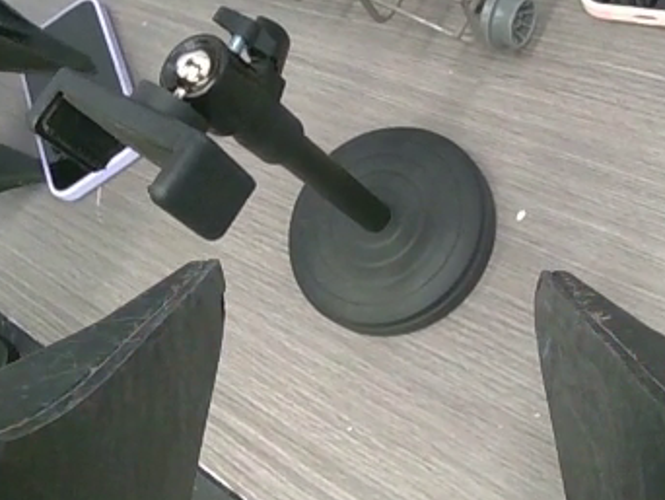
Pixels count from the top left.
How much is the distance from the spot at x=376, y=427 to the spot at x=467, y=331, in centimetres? 6.4 centimetres
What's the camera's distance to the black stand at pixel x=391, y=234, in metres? 0.380 metres
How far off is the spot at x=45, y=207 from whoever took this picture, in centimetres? 52.2 centimetres
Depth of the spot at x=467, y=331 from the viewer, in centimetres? 36.9 centimetres
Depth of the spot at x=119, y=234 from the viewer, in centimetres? 48.7 centimetres
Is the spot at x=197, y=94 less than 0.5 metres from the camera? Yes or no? yes
